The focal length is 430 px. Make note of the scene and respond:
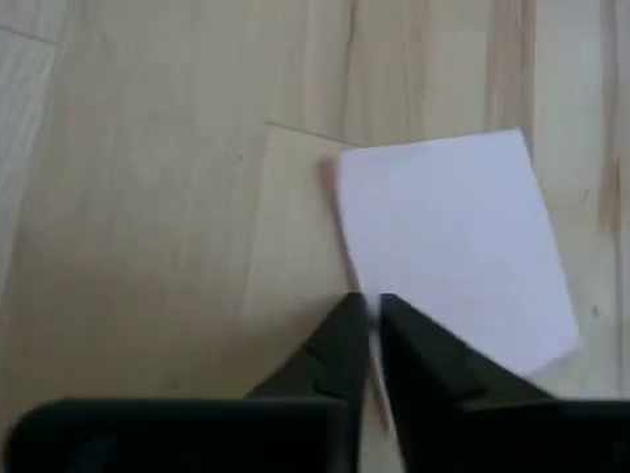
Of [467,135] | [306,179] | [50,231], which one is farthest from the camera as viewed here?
[467,135]

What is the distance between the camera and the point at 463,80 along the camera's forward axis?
125mm

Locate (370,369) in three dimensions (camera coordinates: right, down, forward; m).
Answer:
(0.013, 0.032, 0.100)

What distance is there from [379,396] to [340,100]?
0.075 metres

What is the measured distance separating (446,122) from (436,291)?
4.8cm

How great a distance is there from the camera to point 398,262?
0.111 m

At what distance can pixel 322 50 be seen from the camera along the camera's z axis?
0.106m

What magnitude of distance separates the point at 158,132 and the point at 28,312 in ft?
0.136

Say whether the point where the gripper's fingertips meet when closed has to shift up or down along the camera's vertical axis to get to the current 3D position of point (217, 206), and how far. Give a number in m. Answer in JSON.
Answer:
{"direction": "up", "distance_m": 0.025}

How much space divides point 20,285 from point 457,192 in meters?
0.106

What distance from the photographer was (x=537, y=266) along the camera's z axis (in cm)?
13.3

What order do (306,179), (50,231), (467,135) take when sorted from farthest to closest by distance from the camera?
(467,135), (306,179), (50,231)

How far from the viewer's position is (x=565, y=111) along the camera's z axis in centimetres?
14.4

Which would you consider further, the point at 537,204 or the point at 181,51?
the point at 537,204

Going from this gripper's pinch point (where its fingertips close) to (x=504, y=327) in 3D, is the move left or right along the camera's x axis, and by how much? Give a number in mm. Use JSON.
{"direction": "right", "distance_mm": 43}

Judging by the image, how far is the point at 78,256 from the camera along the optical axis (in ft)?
0.266

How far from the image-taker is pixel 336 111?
0.107 metres

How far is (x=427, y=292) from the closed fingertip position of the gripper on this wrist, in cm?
1.8

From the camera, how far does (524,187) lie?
0.133 m

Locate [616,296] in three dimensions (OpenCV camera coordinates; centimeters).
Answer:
(10.9, 2.2, 14.9)

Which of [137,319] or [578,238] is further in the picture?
[578,238]

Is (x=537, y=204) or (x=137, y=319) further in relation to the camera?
(x=537, y=204)

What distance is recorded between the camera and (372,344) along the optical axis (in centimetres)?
9.8

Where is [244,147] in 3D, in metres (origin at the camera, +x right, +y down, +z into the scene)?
(-0.016, -0.020, 0.096)

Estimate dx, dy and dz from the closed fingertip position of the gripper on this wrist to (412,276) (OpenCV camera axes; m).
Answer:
(0.012, -0.008, 0.004)

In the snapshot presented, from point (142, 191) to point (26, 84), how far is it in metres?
0.027

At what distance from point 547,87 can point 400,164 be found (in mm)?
70
